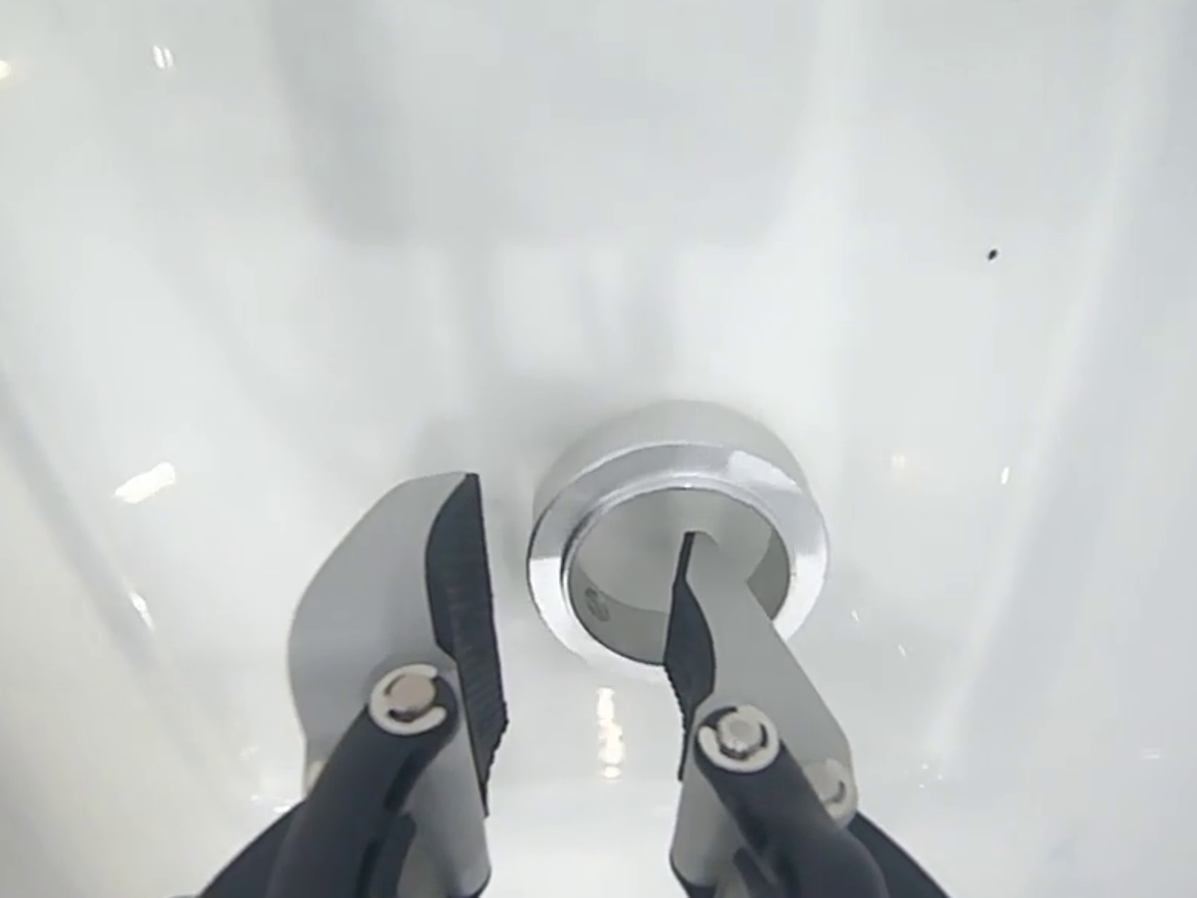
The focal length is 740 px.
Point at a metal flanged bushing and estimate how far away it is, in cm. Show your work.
Location: (664, 475)
Edge pixels: (528, 566), (812, 498)
Size in the image = √((812 - 528)² + (566 - 498)²) = 292 px
Real size ≈ 4.8 cm
Distance = focal length × real size / size in the image = 740 × 4.8 / 292 = 12.2 cm
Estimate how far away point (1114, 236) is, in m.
0.101
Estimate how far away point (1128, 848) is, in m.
0.183
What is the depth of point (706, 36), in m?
0.091
